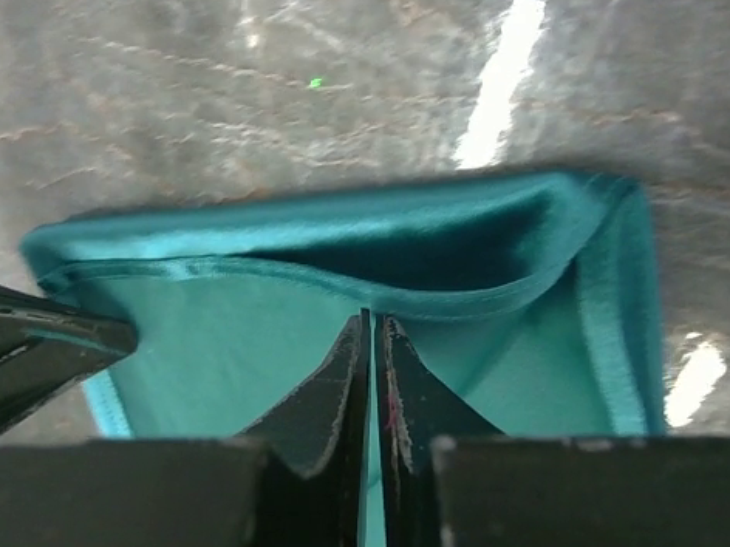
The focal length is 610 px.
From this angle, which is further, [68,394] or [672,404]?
[68,394]

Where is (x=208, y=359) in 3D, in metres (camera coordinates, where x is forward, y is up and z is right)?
(0.240, -0.033, -0.061)

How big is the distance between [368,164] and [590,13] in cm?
6.9

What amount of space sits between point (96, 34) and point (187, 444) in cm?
21.1

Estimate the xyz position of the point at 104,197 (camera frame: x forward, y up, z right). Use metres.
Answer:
(0.239, 0.030, -0.103)

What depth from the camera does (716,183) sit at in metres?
0.125

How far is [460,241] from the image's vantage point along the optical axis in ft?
0.503

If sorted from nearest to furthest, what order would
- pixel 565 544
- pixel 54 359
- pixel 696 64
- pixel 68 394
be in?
pixel 565 544 → pixel 696 64 → pixel 54 359 → pixel 68 394

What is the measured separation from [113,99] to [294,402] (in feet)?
0.546

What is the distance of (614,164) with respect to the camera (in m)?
0.134

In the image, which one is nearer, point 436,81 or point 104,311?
point 436,81

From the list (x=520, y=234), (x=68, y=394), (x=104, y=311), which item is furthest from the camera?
(x=68, y=394)

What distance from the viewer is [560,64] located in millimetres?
132

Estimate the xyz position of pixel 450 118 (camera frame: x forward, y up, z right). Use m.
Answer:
(0.151, 0.039, 0.022)

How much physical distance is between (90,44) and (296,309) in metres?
0.119

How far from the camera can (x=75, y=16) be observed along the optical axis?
21.0cm

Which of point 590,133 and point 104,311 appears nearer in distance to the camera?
point 590,133

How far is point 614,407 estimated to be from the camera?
152 millimetres

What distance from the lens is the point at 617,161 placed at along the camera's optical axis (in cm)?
13.4

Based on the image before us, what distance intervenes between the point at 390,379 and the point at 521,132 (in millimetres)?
72

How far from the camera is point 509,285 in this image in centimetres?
14.9

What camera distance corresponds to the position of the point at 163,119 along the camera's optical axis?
0.675 ft

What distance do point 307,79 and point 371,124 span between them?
2.4cm
